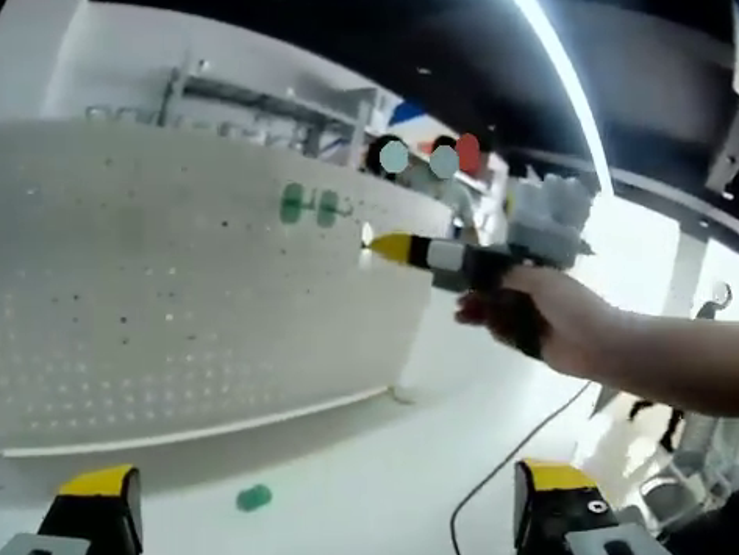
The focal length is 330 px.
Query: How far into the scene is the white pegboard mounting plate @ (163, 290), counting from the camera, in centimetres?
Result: The depth is 28.8 centimetres.
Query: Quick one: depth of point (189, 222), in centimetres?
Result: Approximately 29.0 centimetres.
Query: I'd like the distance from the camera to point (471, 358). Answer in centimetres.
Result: Estimated at 92.7 centimetres.
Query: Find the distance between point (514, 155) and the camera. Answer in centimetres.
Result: 462.0 centimetres, roughly.
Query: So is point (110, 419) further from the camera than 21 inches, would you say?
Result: No.
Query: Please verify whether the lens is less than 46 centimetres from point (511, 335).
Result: Yes.
